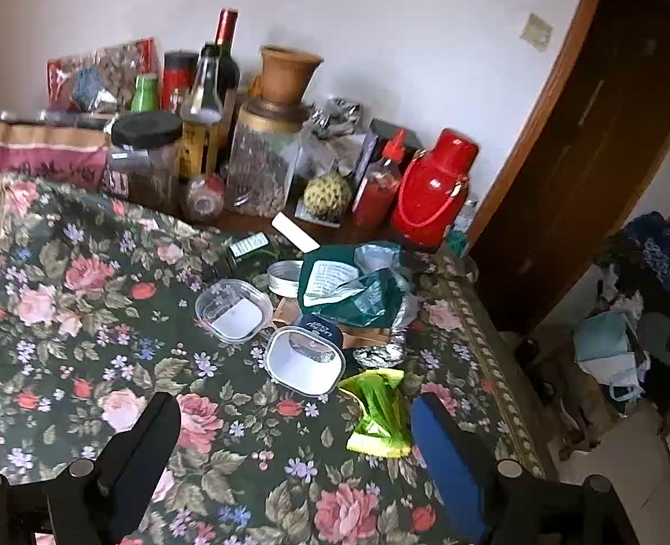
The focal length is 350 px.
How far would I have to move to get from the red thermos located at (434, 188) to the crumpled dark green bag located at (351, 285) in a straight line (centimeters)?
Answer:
About 24.3 cm.
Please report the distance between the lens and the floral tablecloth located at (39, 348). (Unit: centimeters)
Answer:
About 24.9 cm.
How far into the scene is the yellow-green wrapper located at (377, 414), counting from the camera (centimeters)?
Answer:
About 30.3 cm.
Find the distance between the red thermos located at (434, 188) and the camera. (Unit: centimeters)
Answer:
About 49.4 cm.
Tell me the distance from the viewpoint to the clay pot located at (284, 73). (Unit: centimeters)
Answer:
About 37.9 cm.
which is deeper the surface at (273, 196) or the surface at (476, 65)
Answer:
The surface at (476, 65).
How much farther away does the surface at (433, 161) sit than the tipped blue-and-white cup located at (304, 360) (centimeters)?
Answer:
About 17.3 cm.
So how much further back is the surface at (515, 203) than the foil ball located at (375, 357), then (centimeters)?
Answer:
About 132.8 cm.
